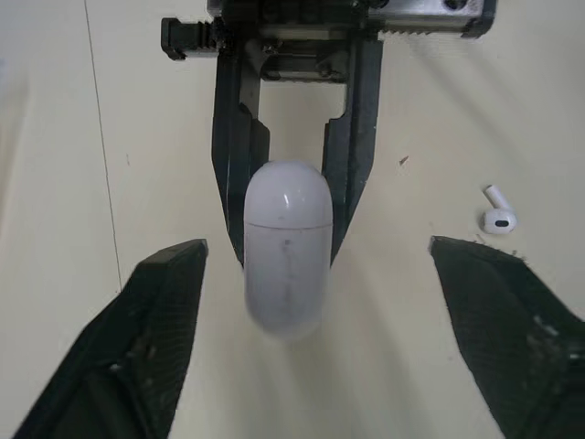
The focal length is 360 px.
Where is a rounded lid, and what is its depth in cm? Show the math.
Pixel: (289, 194)
Opposite edges: (246, 195), (330, 195)
Size in the image = 330 − 246 = 84 px
Real size ≈ 2.1 cm
Distance = focal length × real size ÷ size in the image = 360 × 2.1 ÷ 84 = 9.0 cm
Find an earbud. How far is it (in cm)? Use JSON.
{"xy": [500, 219], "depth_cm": 20.3}
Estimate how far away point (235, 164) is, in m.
0.11
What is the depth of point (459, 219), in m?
0.21
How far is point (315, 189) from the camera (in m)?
0.09
